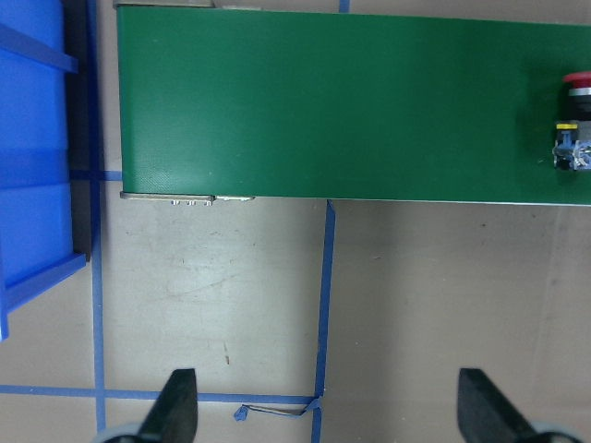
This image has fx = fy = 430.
Of the spot at pixel (233, 282) and the spot at pixel (243, 17), the one with the larger depth is the spot at pixel (233, 282).
The distance from the camera to the spot at pixel (198, 389) comes out to 47 centimetres.
Measured from the camera, the spot at pixel (142, 184) is 36 centimetres away.
The spot at pixel (176, 291) and the spot at pixel (248, 56) differ in depth, and the closer of them is the spot at pixel (248, 56).
The spot at pixel (126, 189) lies at roughly 36 centimetres from the camera.
The straight-line distance between the spot at pixel (142, 184) and the spot at pixel (248, 56) is 14 centimetres.
